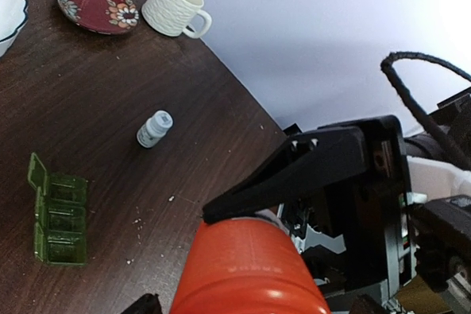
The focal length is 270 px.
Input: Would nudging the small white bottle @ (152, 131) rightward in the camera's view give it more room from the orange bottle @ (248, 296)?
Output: No
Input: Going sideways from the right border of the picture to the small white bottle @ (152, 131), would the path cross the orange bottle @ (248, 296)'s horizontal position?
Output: Yes
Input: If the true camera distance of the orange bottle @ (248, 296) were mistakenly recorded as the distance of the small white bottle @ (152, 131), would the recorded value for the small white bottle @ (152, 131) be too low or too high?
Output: Too low
